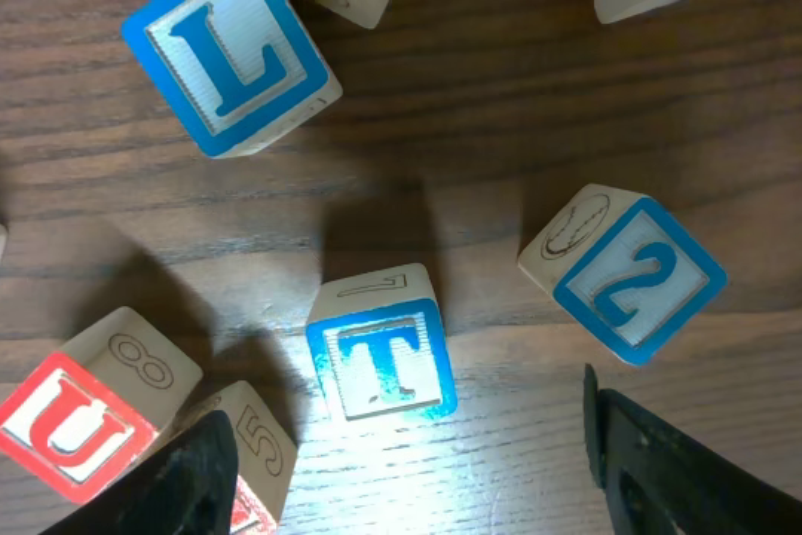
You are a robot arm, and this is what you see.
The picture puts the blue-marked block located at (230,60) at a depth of 93 millimetres.
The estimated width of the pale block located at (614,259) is 40 millimetres.
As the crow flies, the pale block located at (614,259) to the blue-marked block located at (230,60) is 89 millimetres.
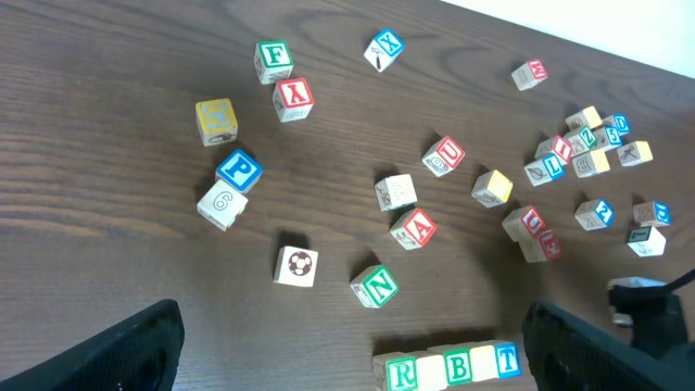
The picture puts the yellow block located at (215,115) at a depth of 311 millimetres.
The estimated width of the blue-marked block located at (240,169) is 32 millimetres.
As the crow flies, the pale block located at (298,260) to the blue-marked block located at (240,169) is 93 millimetres.
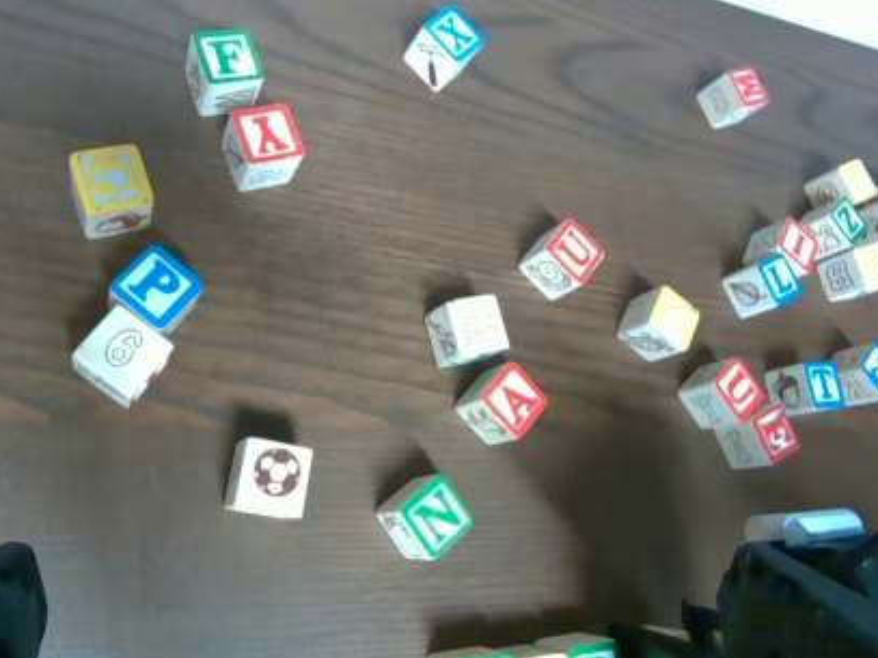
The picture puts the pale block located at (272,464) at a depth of 305 millimetres.
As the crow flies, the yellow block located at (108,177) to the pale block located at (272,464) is 147 millimetres.
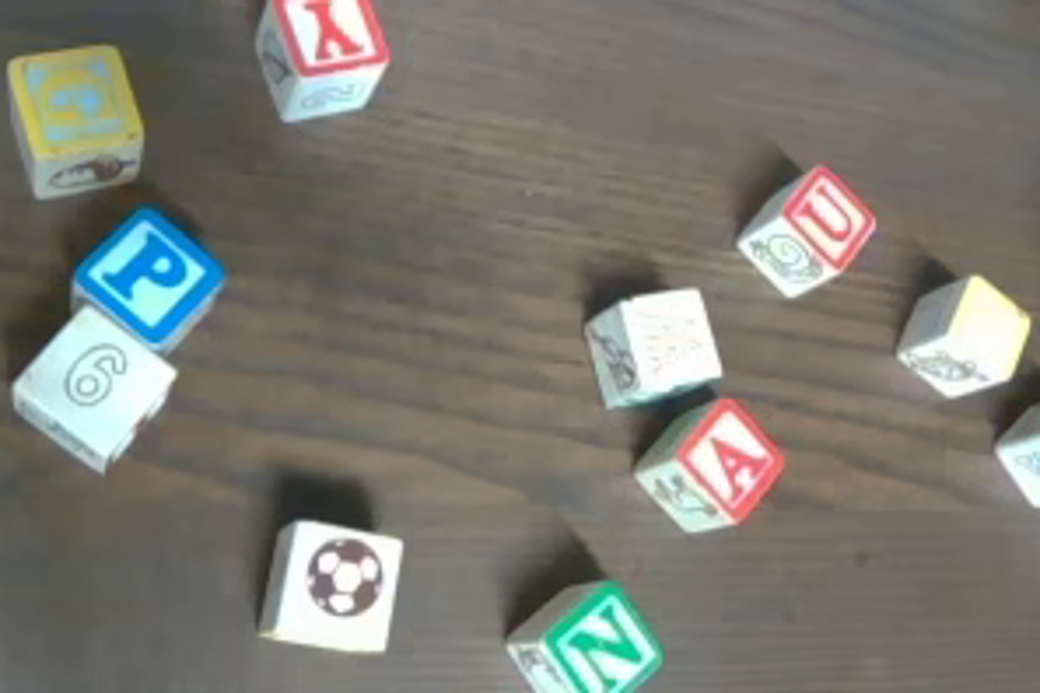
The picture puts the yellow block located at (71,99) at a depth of 311 millimetres.
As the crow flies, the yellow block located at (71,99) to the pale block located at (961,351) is 306 millimetres.
